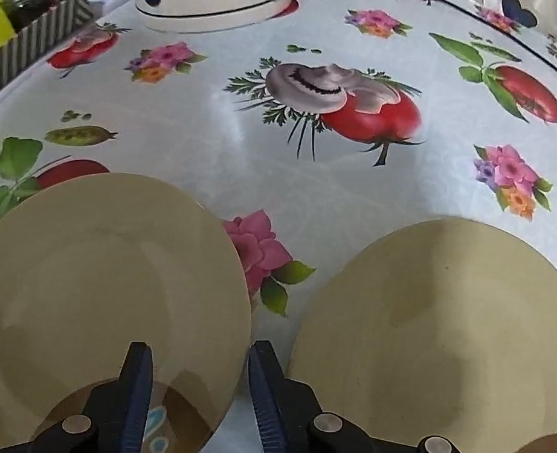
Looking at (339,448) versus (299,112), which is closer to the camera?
(339,448)

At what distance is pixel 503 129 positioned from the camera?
0.21 meters

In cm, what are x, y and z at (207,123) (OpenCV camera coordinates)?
(-3.9, -6.0, 20.6)

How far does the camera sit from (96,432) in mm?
64

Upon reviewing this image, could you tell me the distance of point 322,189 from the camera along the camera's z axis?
0.592 feet

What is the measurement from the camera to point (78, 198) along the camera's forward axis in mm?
157

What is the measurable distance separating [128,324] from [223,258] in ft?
0.15

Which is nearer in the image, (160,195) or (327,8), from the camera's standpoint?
(160,195)

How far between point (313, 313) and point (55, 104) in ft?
0.76

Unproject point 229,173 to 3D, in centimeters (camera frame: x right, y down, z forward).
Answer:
(-2.4, -2.7, 18.5)

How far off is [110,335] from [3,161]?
16.2 centimetres

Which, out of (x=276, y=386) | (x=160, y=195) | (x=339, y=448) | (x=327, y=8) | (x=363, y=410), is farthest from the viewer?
(x=327, y=8)

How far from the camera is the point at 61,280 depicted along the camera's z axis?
0.14m

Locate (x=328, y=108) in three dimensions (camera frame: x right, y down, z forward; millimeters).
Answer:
(32, -69, 212)

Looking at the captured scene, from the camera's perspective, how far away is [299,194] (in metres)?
0.18

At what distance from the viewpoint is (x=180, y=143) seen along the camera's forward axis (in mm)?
198

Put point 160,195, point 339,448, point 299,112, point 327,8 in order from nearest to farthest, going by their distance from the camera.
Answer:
point 339,448, point 160,195, point 299,112, point 327,8

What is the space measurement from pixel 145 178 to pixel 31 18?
0.967ft

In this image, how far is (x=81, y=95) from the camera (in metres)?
0.23

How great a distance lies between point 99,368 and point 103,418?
2.52 inches

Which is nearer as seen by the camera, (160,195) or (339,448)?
(339,448)

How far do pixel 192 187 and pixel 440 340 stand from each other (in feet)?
0.44

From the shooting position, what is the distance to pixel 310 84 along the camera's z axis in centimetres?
22.5
